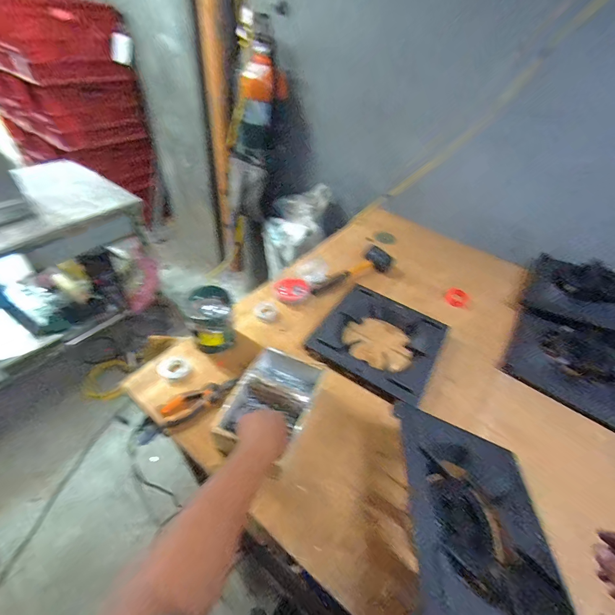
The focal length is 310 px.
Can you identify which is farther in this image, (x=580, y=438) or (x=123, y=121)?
(x=123, y=121)

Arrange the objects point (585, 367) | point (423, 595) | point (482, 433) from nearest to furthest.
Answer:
point (423, 595) < point (482, 433) < point (585, 367)

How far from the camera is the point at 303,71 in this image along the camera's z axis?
132.6 cm

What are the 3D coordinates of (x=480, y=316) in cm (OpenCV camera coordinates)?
(56.7, 2.8, 101.7)

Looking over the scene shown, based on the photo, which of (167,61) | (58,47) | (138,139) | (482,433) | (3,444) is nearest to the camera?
(482,433)

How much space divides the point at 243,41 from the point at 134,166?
143.7cm

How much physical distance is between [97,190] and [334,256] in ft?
3.826

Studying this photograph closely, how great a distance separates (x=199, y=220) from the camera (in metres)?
2.115

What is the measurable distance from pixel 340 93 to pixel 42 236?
133.7 centimetres

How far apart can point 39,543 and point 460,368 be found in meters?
1.490

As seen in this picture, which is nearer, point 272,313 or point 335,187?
point 272,313

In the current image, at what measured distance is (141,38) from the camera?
159.0 centimetres

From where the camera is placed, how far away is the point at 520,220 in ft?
3.402

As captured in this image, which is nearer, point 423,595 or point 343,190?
point 423,595

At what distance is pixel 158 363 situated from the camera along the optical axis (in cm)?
71.3

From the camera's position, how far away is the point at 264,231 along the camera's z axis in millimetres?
1604

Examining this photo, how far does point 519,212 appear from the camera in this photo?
987 mm

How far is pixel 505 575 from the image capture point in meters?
0.463

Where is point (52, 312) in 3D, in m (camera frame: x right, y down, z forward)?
(-1.255, 0.024, 1.531)

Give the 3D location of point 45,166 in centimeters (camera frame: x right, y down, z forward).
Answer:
(-110.3, -59.3, 131.3)

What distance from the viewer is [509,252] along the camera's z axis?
128.7 cm

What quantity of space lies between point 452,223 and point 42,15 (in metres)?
2.362

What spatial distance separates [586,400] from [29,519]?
1.907m
